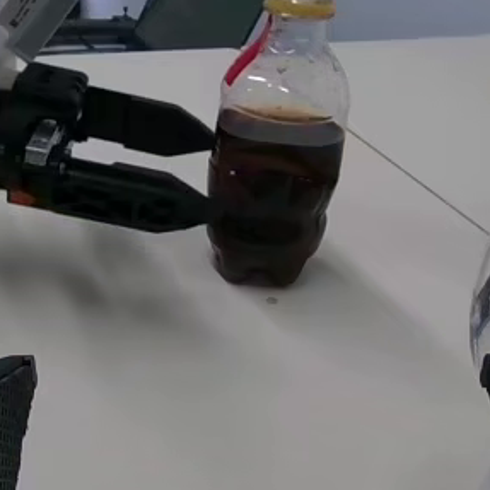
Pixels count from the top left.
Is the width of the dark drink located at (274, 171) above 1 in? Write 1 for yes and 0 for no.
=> 1
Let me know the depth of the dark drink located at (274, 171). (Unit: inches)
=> About 13.0 in.
